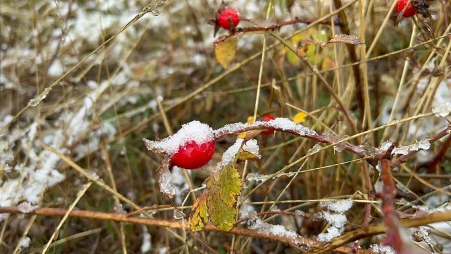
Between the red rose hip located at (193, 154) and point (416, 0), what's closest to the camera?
the red rose hip located at (193, 154)

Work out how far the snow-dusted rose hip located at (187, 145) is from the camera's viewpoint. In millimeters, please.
227 millimetres

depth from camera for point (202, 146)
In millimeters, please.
228 millimetres

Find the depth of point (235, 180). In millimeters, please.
232 millimetres

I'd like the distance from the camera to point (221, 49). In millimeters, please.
324 millimetres

